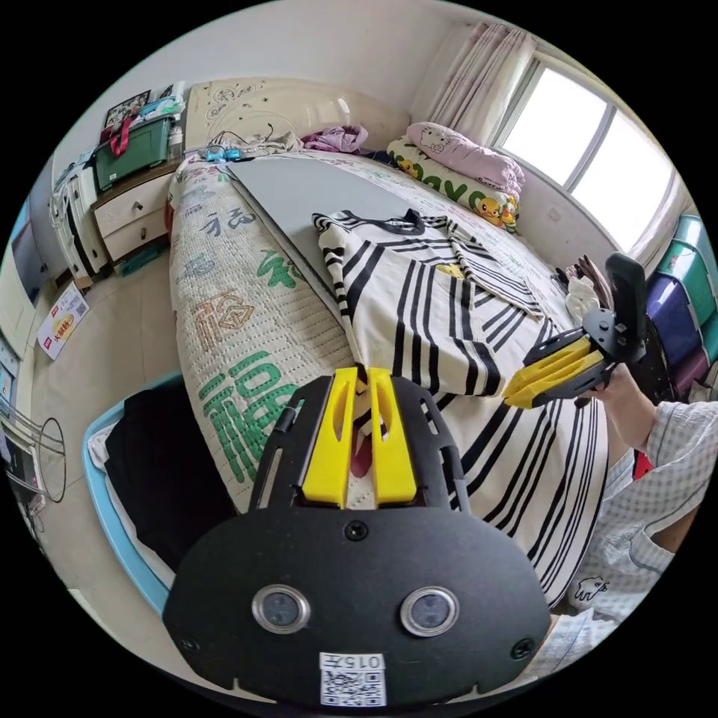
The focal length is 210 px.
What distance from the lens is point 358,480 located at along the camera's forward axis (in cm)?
16.6

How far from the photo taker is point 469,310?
0.979 ft

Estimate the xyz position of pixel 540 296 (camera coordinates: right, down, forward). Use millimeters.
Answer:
(633, -246, 556)

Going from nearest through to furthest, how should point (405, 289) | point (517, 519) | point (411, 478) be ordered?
point (411, 478) → point (517, 519) → point (405, 289)

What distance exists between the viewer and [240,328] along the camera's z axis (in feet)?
0.715

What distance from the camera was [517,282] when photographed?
44.5 cm

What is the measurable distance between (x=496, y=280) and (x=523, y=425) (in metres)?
0.359

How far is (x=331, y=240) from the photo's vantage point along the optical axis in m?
0.265

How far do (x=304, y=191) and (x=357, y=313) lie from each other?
49.5 cm

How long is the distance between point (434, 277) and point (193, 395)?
0.380 meters

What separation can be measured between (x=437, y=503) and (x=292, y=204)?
546mm

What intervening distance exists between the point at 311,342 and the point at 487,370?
0.195m

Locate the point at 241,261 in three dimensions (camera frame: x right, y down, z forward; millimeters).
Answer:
(-190, -165, 275)

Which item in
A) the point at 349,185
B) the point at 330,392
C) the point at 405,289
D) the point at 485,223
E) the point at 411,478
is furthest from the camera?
the point at 485,223

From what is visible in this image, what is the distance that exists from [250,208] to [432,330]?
0.497 m

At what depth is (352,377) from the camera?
115 mm

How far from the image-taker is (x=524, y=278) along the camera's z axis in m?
0.591

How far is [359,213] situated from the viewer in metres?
0.418

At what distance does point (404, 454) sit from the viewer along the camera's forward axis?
73 millimetres

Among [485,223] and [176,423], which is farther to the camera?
[485,223]

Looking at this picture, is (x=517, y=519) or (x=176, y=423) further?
(x=176, y=423)

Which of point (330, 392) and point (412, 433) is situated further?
point (330, 392)

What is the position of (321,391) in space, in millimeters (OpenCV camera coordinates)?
(-20, 12, 102)
